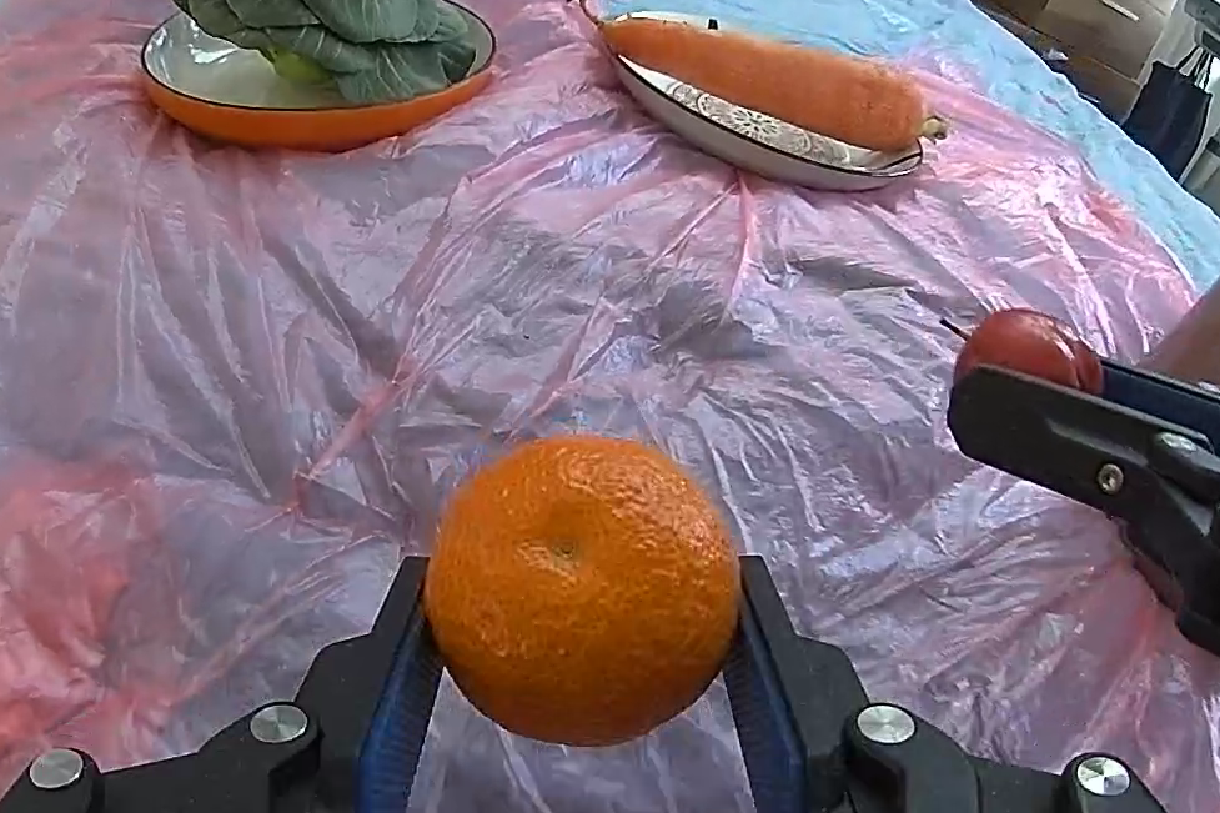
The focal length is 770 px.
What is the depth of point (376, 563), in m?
0.178
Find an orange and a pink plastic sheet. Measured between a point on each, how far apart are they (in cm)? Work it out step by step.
Orange: at (582, 583), depth ~ 9.1 cm
Pink plastic sheet: at (69, 413), depth ~ 17.4 cm
Offset across the image ~ 13.8 cm
Depth offset = 17.4 - 9.1 = 8.3 cm
Total distance = sqrt(offset across the image**2 + depth offset**2) = sqrt(13.8**2 + 8.3**2) = 16.1 cm
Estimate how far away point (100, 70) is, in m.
0.291
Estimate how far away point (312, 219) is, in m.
0.250
